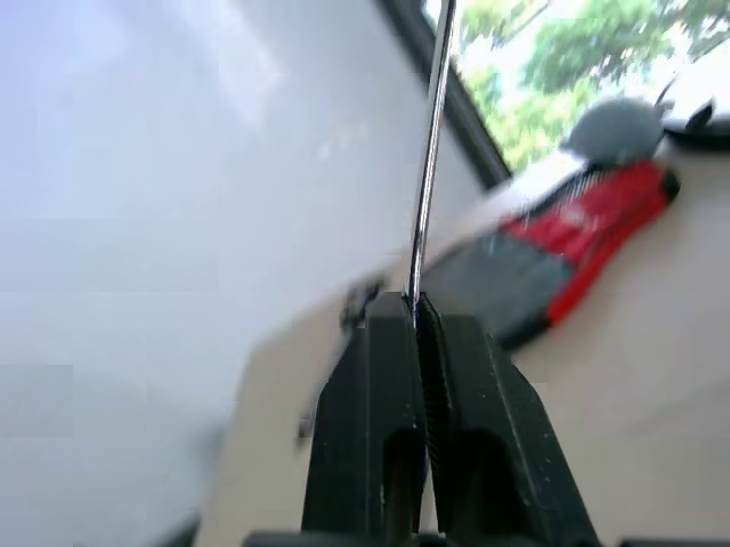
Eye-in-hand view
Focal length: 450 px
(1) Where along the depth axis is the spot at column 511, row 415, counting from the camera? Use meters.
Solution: 0.063 m
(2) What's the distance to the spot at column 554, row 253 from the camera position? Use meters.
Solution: 0.343 m
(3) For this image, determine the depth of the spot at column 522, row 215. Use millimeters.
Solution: 415 mm
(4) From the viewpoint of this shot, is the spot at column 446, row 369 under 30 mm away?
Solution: no
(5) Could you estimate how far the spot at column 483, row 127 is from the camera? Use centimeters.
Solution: 90.9 cm
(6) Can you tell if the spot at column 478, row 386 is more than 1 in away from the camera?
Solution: yes
